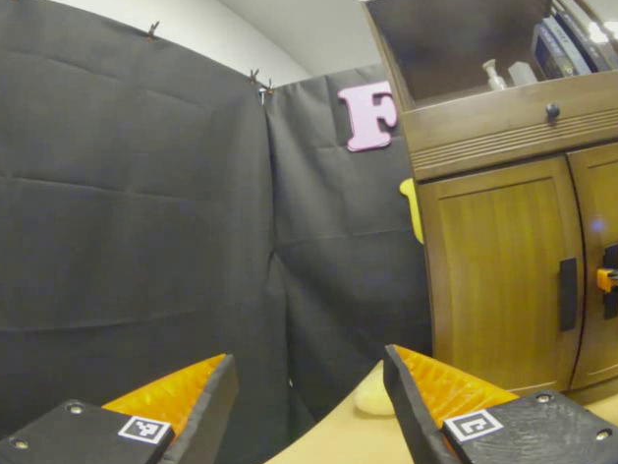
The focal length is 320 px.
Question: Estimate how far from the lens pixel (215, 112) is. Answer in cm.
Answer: 134.7 cm.

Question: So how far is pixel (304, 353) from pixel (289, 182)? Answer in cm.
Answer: 93.8 cm.

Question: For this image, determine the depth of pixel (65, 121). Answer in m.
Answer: 0.763 m.

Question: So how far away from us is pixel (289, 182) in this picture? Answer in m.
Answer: 1.504 m.

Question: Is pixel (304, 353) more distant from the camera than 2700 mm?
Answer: No.

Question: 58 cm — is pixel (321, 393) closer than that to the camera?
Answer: No.

